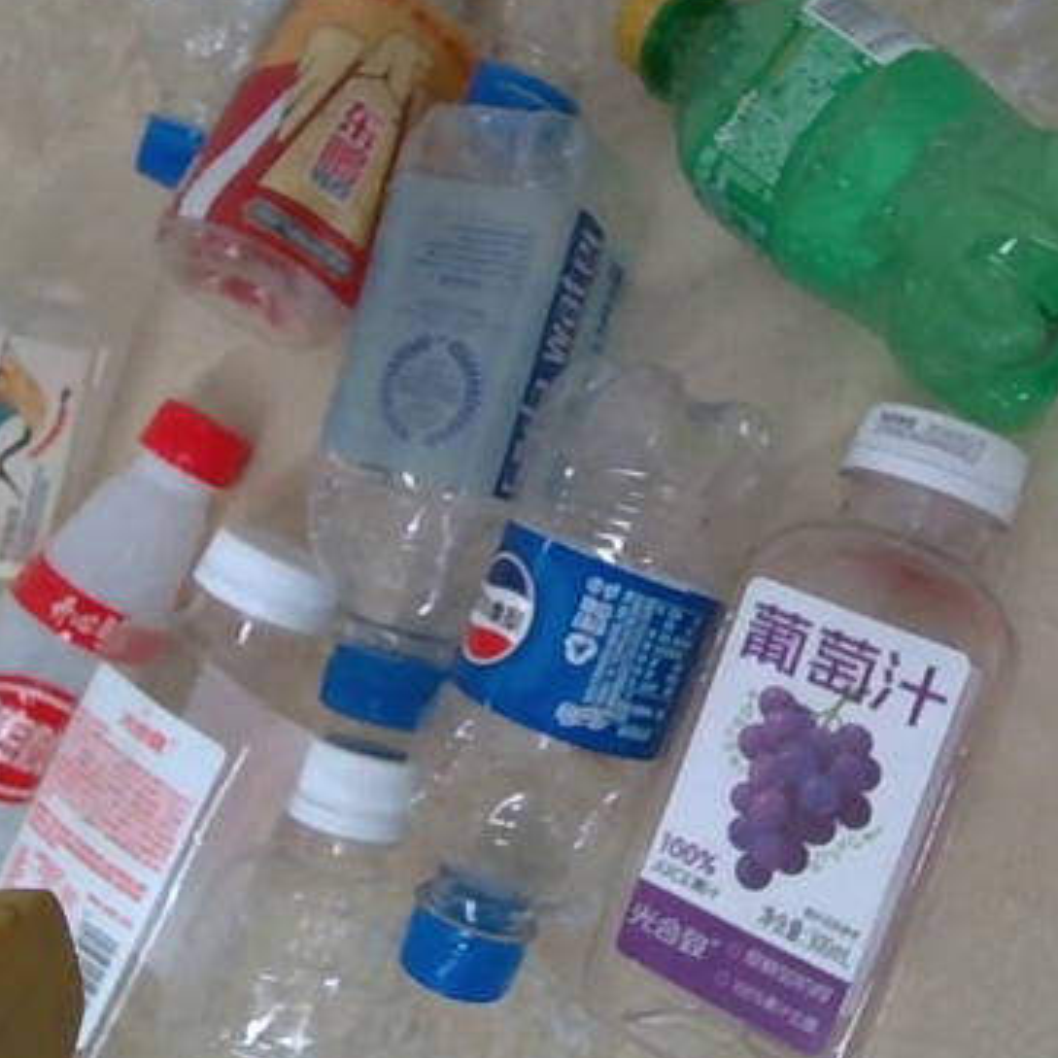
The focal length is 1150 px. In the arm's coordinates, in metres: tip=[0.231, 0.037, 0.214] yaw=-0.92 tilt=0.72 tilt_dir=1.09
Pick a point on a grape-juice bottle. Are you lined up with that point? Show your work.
Grape-juice bottle: pixel (744, 951)
Spot straight below the gripper: (920, 818)
Gap right in the picture ≈ -0.039 m
Gap up in the picture ≈ -0.030 m
Picture right, in the arm's axes = (cos(yaw), sin(yaw)) = (cos(-0.92), sin(-0.92)) = (0.606, -0.796)
Picture up, in the arm's axes = (-sin(yaw), cos(yaw)) = (0.796, 0.606)
Move = gap right · picture right + gap up · picture up = -0.039 · (0.606, -0.796) + (-0.030) · (0.796, 0.606) = (-0.048, 0.013) m
Target = tip + move = (0.231, 0.037) + (-0.048, 0.013) = (0.183, 0.050) m
Distance to move = √((-0.048)² + 0.013²) = 0.050 m
Lined up (within 0.02 m)? 0.050 ≥ 0.02, so no
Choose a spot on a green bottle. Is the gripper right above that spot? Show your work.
Green bottle: pixel (983, 237)
Spot straight below the gripper: (920, 818)
Gap right in the picture ≈ 0.021 m
Gap up in the picture ≈ 0.116 m
Picture right, in the arm's axes = (cos(yaw), sin(yaw)) = (cos(-0.92), sin(-0.92)) = (0.606, -0.796)
Picture up, in the arm's axes = (-sin(yaw), cos(yaw)) = (0.796, 0.606)
Move = gap right · picture right + gap up · picture up = 0.021 · (0.606, -0.796) + 0.116 · (0.796, 0.606) = (0.105, 0.054) m
Target = tip + move = (0.231, 0.037) + (0.105, 0.054) = (0.336, 0.091) m
Distance to move = √(0.105² + 0.054²) = 0.118 m
Lined up (within 0.02 m)? 0.118 ≥ 0.02, so no
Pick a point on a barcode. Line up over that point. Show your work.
Barcode: pixel (840, 10)
Spot straight below the gripper: (920, 818)
Gap right in the picture ≈ -0.008 m
Gap up in the picture ≈ 0.181 m
Picture right, in the arm's axes = (cos(yaw), sin(yaw)) = (cos(-0.92), sin(-0.92)) = (0.606, -0.796)
Picture up, in the arm's axes = (-sin(yaw), cos(yaw)) = (0.796, 0.606)
Move = gap right · picture right + gap up · picture up = -0.008 · (0.606, -0.796) + 0.181 · (0.796, 0.606) = (0.139, 0.116) m
Target = tip + move = (0.231, 0.037) + (0.139, 0.116) = (0.370, 0.153) m
Distance to move = √(0.139² + 0.116²) = 0.181 m
Lined up already (within 0.02 m)? 0.181 ≥ 0.02, so no
